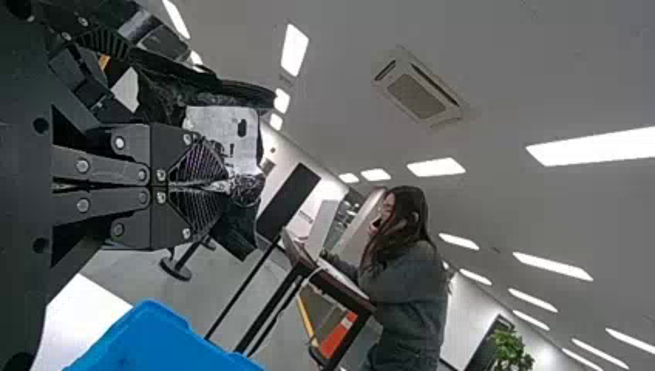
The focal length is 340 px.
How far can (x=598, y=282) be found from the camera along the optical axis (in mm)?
4280

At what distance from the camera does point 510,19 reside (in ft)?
6.789

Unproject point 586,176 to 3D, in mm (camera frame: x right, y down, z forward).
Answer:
(2178, -61, 2848)

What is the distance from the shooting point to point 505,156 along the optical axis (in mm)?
3313

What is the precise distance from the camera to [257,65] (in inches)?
207.00

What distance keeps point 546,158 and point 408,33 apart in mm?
1599

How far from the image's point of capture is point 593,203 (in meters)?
3.077

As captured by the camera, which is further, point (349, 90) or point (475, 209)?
point (475, 209)

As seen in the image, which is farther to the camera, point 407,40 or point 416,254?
point 407,40

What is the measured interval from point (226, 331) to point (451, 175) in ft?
10.554

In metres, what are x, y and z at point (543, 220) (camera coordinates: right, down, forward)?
(2.460, 0.422, 3.884)

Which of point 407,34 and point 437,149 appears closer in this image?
point 407,34

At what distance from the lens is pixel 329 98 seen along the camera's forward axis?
15.234 feet

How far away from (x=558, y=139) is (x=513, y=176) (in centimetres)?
91.1

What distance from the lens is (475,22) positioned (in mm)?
2247

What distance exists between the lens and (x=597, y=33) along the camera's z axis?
1818mm

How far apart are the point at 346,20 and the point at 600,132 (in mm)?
2213
